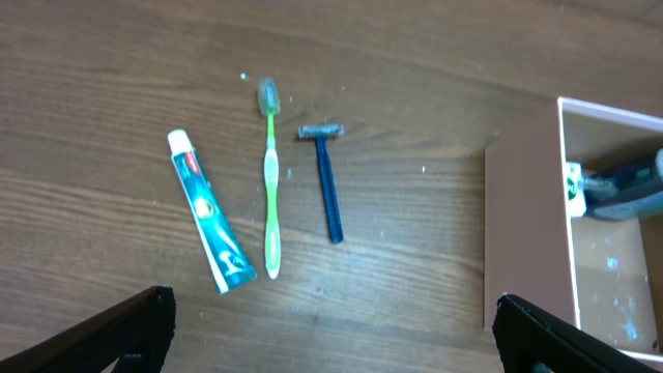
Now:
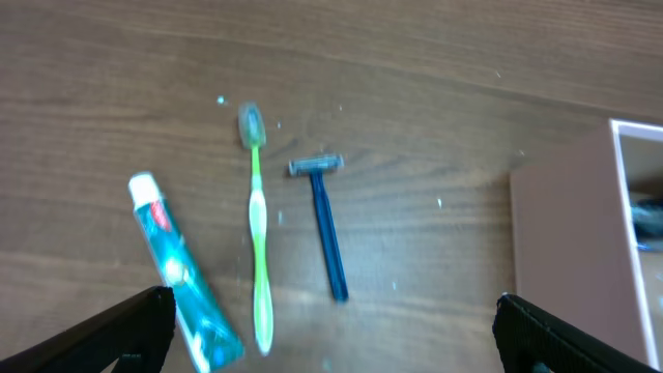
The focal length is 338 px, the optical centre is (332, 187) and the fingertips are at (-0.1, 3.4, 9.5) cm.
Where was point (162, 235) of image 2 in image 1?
[194, 178]
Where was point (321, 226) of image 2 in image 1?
[323, 181]
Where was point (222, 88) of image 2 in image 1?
[244, 66]
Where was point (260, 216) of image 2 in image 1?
[273, 170]
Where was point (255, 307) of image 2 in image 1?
[266, 241]
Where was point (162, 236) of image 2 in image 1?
[193, 179]
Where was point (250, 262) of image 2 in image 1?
[263, 207]
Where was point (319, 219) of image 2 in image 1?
[321, 175]
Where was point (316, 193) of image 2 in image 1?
[320, 154]
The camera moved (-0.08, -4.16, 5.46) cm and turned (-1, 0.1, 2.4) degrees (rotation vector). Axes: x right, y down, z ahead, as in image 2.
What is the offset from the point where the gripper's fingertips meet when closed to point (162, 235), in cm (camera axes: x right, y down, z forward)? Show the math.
In image 1: (194, 178)
Lens distortion: small
Corrected for the turn = (194, 178) rotated by (1, -0.1, -2.4) degrees = (193, 178)
Shift in y = 178 - 235 = -57 px
Pixels from centre = 178 - 187 = -9 px
Depth = (focal length · move down - pixels from centre · move ahead) / shift = (338 · (-4.16) - (-9) · 5.46) / (-57) = (-1406.08 - (-49.14)) / (-57) = -1356.94 / (-57) = 23.8 cm
Right of the camera = (x - centre x) · depth / focal length = (162 - 332) · 23.8 / 338 = -12.0 cm
Down from the camera = (y - centre y) · depth / focal length = (235 - 187) · 23.8 / 338 = 3.4 cm
From the fingertips = (right, down, depth) - fingertips = (-12.0, 3.4, 23.8) - (-0.1, 3.4, 9.5) = (-11.9, 0.0, 14.3) cm
If I closed now, would that point be between the fingertips? no
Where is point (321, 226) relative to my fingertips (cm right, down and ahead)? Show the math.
In image 1: (323, 181)
Lens distortion: small
Corrected for the turn = (323, 181) rotated by (1, -0.1, -2.4) degrees = (322, 175)
Shift in y = 175 - 226 = -51 px
Pixels from centre = 175 - 187 = -12 px
Depth = (focal length · move down - pixels from centre · move ahead) / shift = (338 · (-4.16) - (-12) · 5.46) / (-51) = (-1406.08 - (-65.52)) / (-51) = -1340.56 / (-51) = 26.3 cm
Right of the camera = (x - centre x) · depth / focal length = (321 - 332) · 26.3 / 338 = -0.9 cm
Down from the camera = (y - centre y) · depth / focal length = (226 - 187) · 26.3 / 338 = 3.0 cm
From the fingertips = (right, down, depth) - fingertips = (-0.9, 3.0, 26.3) - (-0.1, 3.4, 9.5) = (-0.8, -0.4, 16.8) cm
If I closed now, would that point be between the fingertips? no
